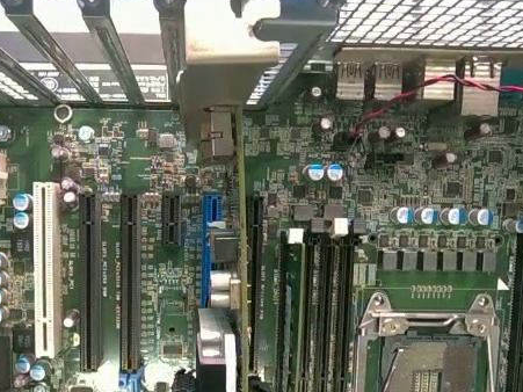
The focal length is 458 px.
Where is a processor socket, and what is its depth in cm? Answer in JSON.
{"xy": [428, 374], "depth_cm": 24.1}
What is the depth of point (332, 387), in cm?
24.0
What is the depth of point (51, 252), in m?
0.222
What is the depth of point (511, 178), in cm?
23.3
